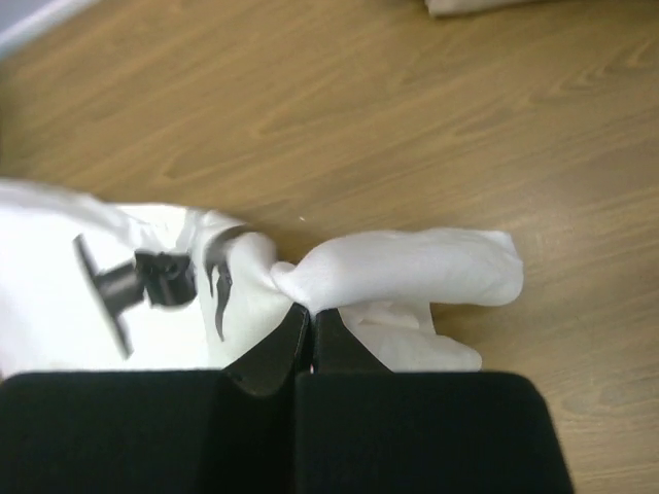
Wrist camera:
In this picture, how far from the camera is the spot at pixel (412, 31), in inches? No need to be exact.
13
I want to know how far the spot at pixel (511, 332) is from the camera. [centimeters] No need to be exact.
29
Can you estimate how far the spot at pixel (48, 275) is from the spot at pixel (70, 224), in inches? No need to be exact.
2
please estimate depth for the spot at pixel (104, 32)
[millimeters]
446
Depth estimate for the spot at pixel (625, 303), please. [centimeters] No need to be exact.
27
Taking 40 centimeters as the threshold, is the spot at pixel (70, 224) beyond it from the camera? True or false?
False
